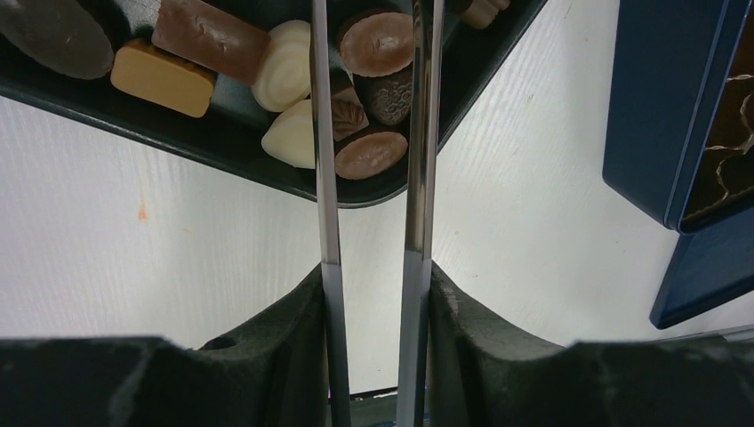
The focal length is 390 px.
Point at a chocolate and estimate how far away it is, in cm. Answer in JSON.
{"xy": [200, 33], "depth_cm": 13.4}
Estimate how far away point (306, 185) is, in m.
0.178
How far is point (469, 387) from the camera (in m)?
0.064
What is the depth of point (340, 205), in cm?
18.7
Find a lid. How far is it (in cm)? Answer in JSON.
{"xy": [677, 39], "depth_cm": 17.1}
